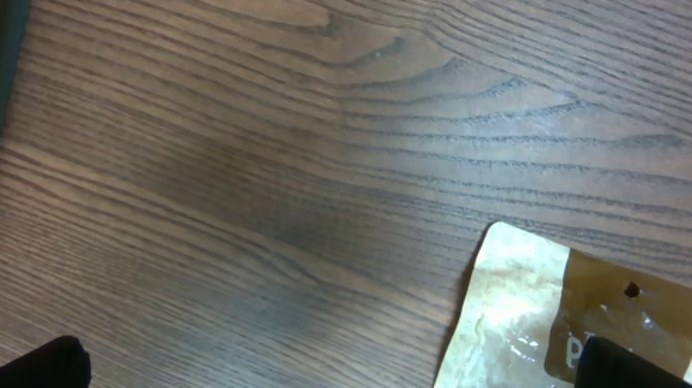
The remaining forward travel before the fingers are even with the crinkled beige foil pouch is 13 centimeters.
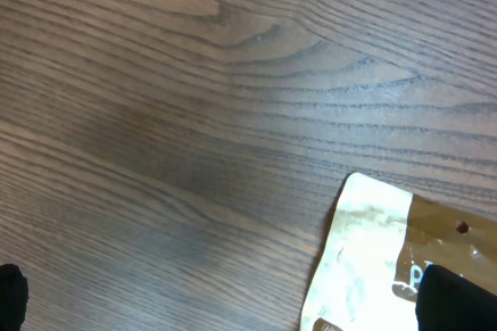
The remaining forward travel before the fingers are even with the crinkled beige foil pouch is 13 centimeters.
